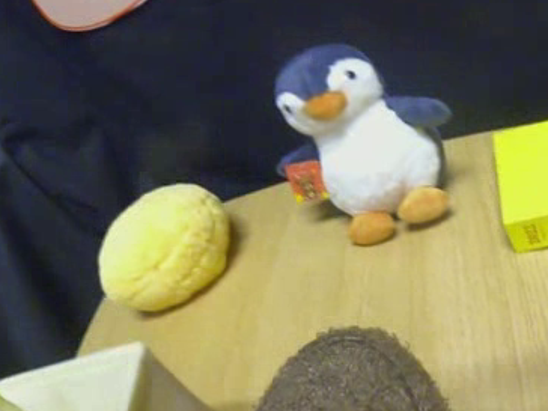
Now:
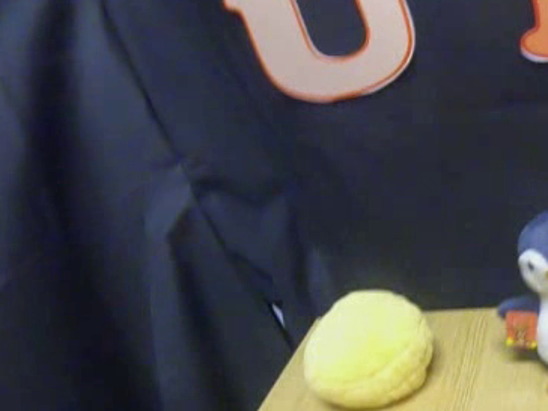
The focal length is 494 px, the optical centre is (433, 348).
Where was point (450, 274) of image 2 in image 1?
[261, 160]
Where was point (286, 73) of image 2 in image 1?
[63, 13]
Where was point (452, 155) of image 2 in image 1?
[228, 38]
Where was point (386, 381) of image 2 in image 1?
[173, 270]
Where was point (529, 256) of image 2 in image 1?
[284, 99]
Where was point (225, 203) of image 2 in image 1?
[38, 151]
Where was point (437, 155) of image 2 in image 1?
[214, 42]
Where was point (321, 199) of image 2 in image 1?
[121, 118]
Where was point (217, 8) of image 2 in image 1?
out of view
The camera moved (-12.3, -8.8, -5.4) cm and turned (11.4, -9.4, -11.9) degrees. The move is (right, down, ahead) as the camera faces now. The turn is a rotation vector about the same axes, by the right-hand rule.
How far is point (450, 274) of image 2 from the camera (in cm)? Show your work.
Same point in image 1: (261, 160)
Lens distortion: too large to triangulate
Estimated depth ≈ 86.5 cm
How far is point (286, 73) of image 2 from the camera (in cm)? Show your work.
Same point in image 1: (63, 13)
Lens distortion: too large to triangulate
Estimated depth ≈ 65.1 cm
